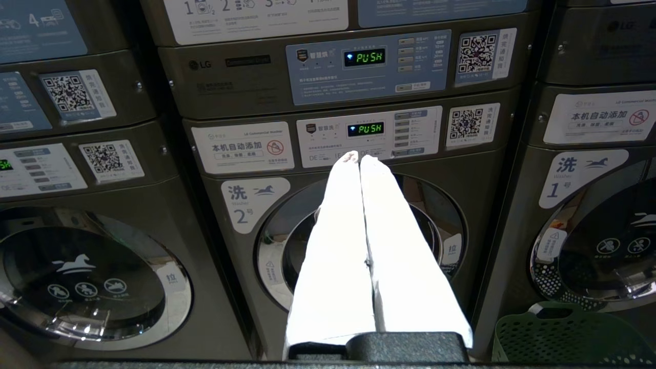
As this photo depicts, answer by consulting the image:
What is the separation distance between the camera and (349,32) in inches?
21.67

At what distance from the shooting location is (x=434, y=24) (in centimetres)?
55.4

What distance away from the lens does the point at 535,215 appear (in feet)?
2.621

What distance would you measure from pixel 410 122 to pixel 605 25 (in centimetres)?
35.1

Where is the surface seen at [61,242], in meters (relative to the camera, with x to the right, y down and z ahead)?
(-0.640, 0.131, 0.802)

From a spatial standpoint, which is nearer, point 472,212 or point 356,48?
point 356,48

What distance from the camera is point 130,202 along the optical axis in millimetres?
737

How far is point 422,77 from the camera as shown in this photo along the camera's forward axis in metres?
0.603

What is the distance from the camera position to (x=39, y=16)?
52.5cm

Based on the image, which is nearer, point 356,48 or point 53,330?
point 356,48

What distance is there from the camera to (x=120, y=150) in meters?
0.666

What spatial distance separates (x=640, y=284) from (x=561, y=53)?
73.8cm

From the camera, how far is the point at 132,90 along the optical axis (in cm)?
61.6

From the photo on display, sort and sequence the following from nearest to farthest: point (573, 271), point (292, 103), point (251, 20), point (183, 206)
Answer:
point (251, 20) → point (292, 103) → point (183, 206) → point (573, 271)

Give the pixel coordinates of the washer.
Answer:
(308, 221)

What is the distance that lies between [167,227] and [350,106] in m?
0.513

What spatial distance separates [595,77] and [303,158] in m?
0.562

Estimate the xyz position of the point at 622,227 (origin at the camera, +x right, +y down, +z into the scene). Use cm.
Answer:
(72.6, 9.8, 82.1)
